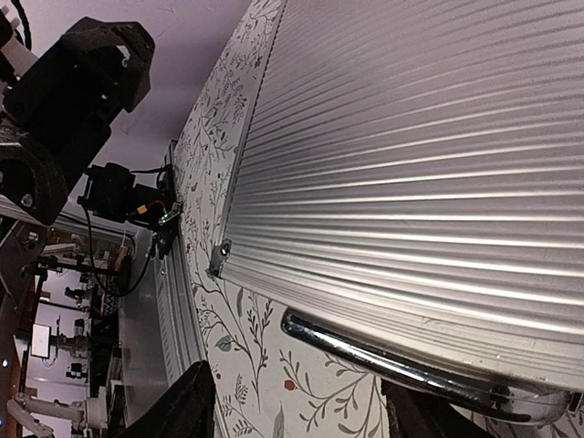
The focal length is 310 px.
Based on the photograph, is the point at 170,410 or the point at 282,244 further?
the point at 282,244

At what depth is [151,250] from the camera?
0.542 metres

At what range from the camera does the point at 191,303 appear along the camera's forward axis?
1.100 feet

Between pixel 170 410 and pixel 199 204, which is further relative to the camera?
pixel 199 204

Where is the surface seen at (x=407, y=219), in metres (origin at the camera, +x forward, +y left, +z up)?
(0.072, -0.027, 0.000)

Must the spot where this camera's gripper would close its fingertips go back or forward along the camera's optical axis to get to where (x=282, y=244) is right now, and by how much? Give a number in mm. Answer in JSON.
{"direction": "forward", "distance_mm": 18}

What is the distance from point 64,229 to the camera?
2.126 feet

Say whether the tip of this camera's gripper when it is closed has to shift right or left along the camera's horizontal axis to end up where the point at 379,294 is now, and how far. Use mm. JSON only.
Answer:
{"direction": "right", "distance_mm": 20}

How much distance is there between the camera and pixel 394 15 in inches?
3.47

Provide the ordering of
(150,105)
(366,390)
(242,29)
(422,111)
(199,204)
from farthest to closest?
1. (150,105)
2. (242,29)
3. (199,204)
4. (366,390)
5. (422,111)

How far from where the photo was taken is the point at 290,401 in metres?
0.172

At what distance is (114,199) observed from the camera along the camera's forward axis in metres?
0.432

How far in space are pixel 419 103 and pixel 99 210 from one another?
47.8cm

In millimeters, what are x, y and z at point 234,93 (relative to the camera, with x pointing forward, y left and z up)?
(390, 78, 166)

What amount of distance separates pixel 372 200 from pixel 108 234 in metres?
0.821

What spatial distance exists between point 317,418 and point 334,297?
0.114 m

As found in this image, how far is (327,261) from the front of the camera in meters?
0.091

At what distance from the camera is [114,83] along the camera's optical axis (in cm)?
14.4

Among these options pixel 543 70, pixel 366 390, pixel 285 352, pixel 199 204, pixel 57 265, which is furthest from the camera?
pixel 57 265

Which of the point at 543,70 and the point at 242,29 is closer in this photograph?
the point at 543,70

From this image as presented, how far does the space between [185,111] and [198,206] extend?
1.171 feet

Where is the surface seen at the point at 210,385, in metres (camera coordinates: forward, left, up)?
(0.090, 0.028, -0.056)

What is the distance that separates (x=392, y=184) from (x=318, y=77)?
6.5cm

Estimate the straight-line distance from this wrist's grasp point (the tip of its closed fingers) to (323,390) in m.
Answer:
0.077

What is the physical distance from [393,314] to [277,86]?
0.394ft

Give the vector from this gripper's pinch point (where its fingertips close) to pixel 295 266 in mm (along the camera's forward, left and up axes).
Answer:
(8, 1, 36)

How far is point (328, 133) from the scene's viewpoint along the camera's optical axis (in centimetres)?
10.5
